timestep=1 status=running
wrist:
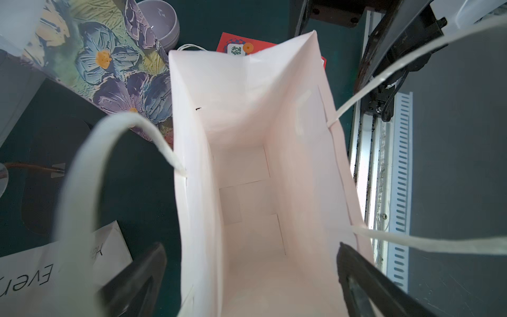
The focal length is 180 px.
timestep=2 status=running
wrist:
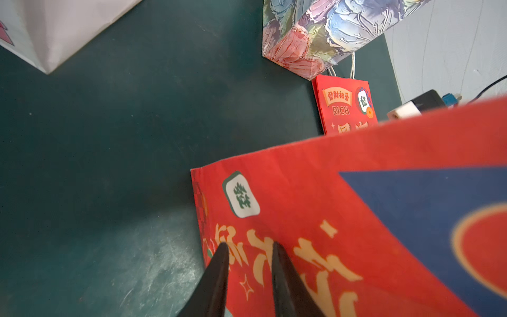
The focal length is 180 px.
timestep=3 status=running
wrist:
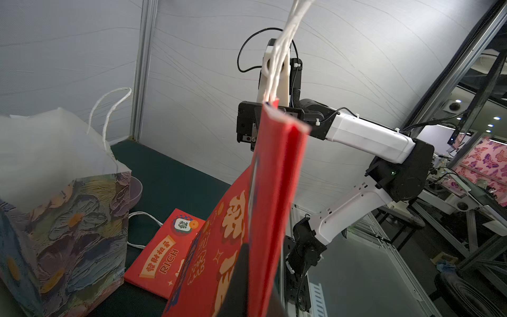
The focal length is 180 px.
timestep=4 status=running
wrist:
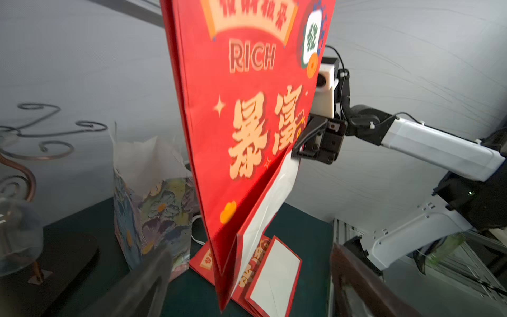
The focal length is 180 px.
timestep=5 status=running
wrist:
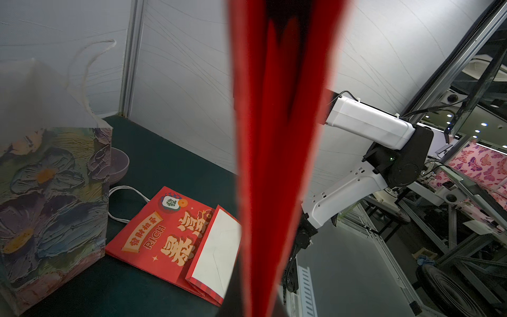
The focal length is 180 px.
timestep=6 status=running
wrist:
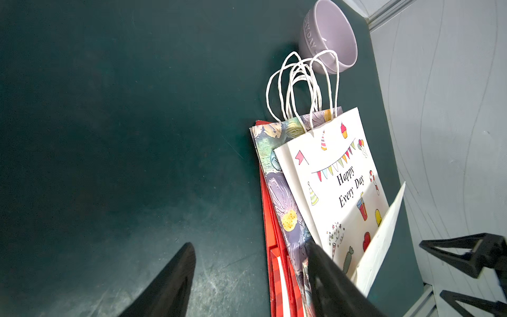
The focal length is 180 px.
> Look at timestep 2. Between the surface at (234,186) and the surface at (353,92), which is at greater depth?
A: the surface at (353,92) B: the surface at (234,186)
A
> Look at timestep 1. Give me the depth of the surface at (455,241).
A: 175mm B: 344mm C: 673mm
B
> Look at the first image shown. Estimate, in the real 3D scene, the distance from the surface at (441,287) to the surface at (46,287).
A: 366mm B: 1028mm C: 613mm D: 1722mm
C
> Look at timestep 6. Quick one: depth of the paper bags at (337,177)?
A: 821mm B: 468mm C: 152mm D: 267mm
D
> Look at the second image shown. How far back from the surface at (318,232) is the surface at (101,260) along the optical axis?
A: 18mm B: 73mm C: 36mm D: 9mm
B
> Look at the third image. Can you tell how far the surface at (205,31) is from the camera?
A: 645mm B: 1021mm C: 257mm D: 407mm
A
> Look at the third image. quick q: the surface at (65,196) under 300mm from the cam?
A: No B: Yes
B
